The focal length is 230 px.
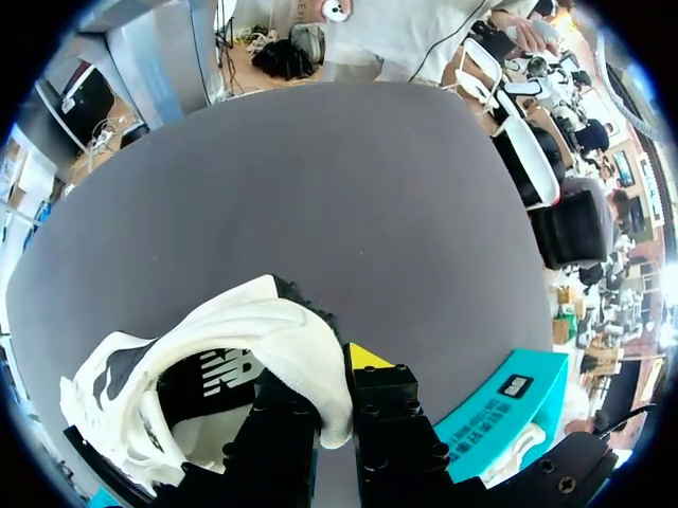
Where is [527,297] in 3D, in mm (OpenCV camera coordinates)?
(435, 88, 370)

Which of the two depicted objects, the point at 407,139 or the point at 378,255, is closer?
the point at 378,255

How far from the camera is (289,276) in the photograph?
0.261 m

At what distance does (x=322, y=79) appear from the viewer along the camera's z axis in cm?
55.4

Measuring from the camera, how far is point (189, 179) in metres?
0.248

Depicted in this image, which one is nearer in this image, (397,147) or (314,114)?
(314,114)

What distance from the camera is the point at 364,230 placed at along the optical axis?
0.294m

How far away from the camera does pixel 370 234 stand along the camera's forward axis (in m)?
0.295

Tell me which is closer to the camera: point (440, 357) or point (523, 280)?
point (440, 357)

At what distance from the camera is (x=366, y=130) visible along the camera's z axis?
327 millimetres

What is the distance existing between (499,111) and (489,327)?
2.707 meters

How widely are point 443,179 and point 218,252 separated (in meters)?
0.374

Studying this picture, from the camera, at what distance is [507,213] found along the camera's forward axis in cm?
39.1

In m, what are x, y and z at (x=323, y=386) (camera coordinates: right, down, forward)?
(-0.005, 0.050, 0.077)

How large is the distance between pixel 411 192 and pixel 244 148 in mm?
260

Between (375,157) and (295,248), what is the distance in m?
0.191

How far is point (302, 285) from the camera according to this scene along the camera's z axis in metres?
0.263
